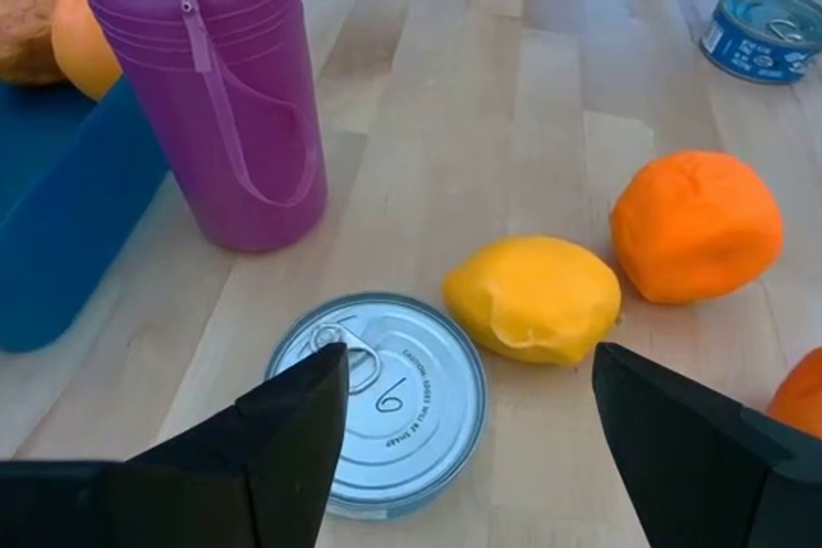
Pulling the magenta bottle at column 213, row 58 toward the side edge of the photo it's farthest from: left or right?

Right

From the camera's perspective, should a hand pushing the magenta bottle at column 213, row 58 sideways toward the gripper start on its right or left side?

Left

